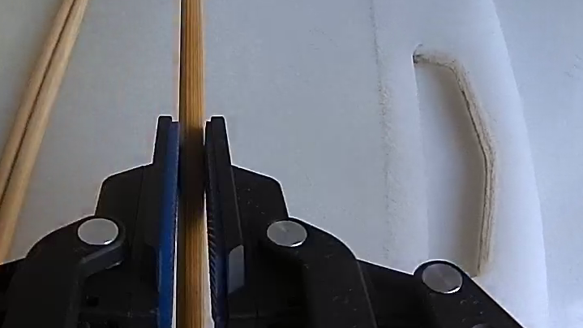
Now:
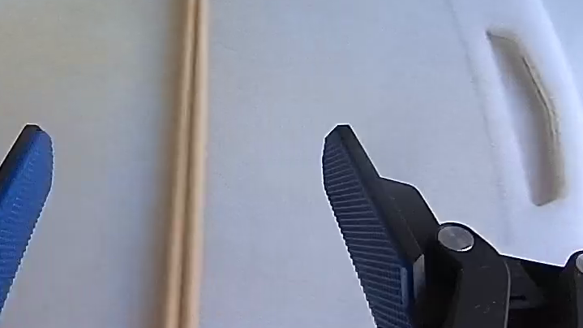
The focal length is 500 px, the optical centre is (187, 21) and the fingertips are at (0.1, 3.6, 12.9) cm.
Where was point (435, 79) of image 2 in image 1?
[335, 101]
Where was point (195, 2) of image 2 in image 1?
out of view
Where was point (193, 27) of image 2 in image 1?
[65, 17]
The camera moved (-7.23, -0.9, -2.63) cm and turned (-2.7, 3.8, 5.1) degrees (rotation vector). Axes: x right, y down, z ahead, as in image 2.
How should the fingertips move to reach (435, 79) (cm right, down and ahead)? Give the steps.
Same point in image 1: (335, 101)
Lens distortion: too large to triangulate
Estimated depth ≈ 21.5 cm
Right of the camera ≈ 11.7 cm
Down from the camera ≈ 2.7 cm
From the fingertips = (right, down, depth) - fingertips = (11.7, 2.7, 21.5) - (0.1, 3.6, 12.9) = (11.6, -0.9, 8.6) cm
Between the fingers? no
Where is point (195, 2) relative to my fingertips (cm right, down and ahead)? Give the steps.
Same point in image 1: out of view, so can't triangulate
Estimated depth ≈ 26.1 cm
Right of the camera = (x - centre x) · depth / focal length = (195 - 187) · 26.1 / 500 = 0.4 cm
Down from the camera = (y - centre y) · depth / focal length = (2 - 21) · 26.1 / 500 = -1.0 cm
From the fingertips = (right, down, depth) - fingertips = (0.4, -1.0, 26.1) - (0.1, 3.6, 12.9) = (0.3, -4.6, 13.2) cm
Between the fingers? no
